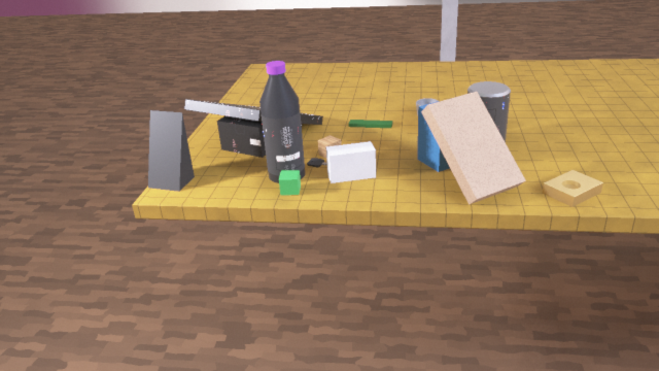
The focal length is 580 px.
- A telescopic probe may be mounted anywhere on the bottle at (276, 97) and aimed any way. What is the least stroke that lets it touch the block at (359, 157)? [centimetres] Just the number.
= 4
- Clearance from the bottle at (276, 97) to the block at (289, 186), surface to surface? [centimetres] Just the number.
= 1
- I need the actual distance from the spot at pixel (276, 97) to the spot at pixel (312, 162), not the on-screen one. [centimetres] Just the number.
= 17
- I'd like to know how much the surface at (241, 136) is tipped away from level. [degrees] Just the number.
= 90
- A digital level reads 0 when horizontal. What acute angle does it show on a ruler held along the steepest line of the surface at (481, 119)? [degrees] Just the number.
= 42
